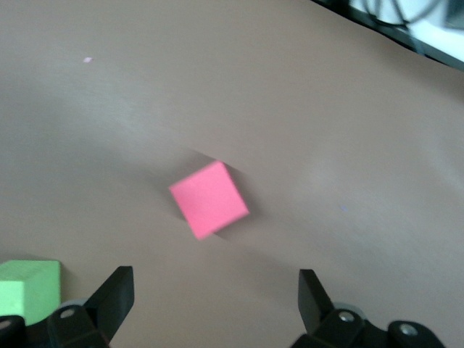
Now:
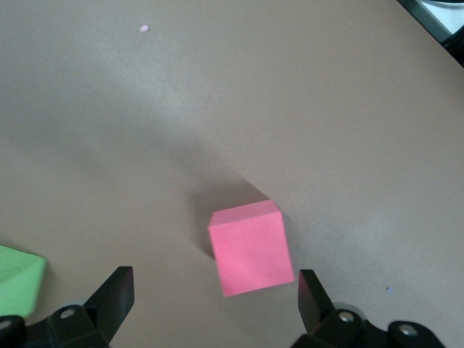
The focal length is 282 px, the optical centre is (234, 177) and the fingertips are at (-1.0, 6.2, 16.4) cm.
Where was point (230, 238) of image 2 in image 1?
[188, 191]
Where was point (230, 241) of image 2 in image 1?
[189, 193]
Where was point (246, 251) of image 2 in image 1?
[203, 198]
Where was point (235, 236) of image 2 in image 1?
[192, 190]
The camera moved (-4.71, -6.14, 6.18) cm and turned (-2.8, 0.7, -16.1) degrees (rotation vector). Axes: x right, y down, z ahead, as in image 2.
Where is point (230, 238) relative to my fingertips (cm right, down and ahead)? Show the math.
Match in image 1: (188, 191)
Lens distortion: small
Without the rotation = (188, 191) rotated by (2.8, -0.7, 16.1) degrees = (184, 164)
Shift in y = 164 − 238 = -74 px
Pixels from centre = 164 − 177 = -13 px
Depth = (focal length × move down − pixels from centre × move ahead) ÷ shift = (282 × (-6.14) − (-13) × 6.18) ÷ (-74) = (-1731.48 − (-80.34)) ÷ (-74) = -1651.14 ÷ (-74) = 22.3 cm
Right of the camera = (x − centre x) × depth ÷ focal length = (230 − 234) × 22.3 ÷ 282 = -0.3 cm
Down from the camera = (y − centre y) × depth ÷ focal length = (238 − 177) × 22.3 ÷ 282 = 4.8 cm
From the fingertips = (right, down, depth) − fingertips = (-0.3, 4.8, 22.3) − (-1.0, 6.2, 16.4) = (0.7, -1.4, 5.9) cm
Between the fingers? no
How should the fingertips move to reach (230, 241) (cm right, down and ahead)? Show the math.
Match in image 1: (189, 193)
Lens distortion: small
Without the rotation = (189, 193) rotated by (2.8, -0.7, 16.1) degrees = (185, 166)
Shift in y = 166 − 241 = -75 px
Pixels from centre = 166 − 177 = -11 px
Depth = (focal length × move down − pixels from centre × move ahead) ÷ shift = (282 × (-6.14) − (-11) × 6.18) ÷ (-75) = (-1731.48 − (-67.98)) ÷ (-75) = -1663.5 ÷ (-75) = 22.2 cm
Right of the camera = (x − centre x) × depth ÷ focal length = (230 − 234) × 22.2 ÷ 282 = -0.3 cm
Down from the camera = (y − centre y) × depth ÷ focal length = (241 − 177) × 22.2 ÷ 282 = 5.0 cm
From the fingertips = (right, down, depth) − fingertips = (-0.3, 5.0, 22.2) − (-1.0, 6.2, 16.4) = (0.7, -1.2, 5.8) cm
Between the fingers? no
